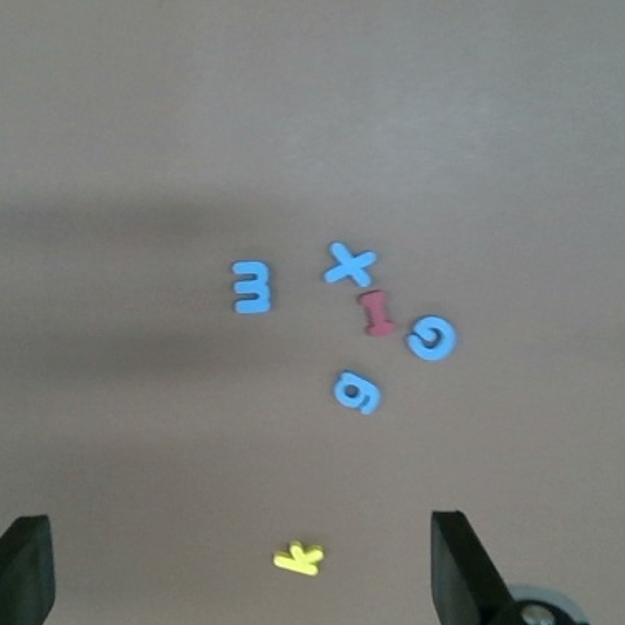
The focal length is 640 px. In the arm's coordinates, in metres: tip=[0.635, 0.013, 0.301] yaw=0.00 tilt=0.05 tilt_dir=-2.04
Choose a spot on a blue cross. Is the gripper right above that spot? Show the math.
Blue cross: pixel (350, 266)
Where the gripper would land: (275, 305)
Gap right in the picture ≈ 0.053 m
Gap up in the picture ≈ 0.028 m
Picture right, in the arm's axes = (cos(yaw), sin(yaw)) = (cos(0.00), sin(0.00)) = (1.000, 0.000)
Picture up, in the arm's axes = (-sin(yaw), cos(yaw)) = (0.000, 1.000)
Move = gap right · picture right + gap up · picture up = 0.053 · (1.000, 0.000) + 0.028 · (0.000, 1.000) = (0.053, 0.028) m
New position = tip + move = (0.635, 0.013) + (0.053, 0.028) = (0.688, 0.041) m
Distance to move = √(0.053² + 0.028²) = 0.060 m
Lined up (within 0.02 m)? 0.060 ≥ 0.02, so no
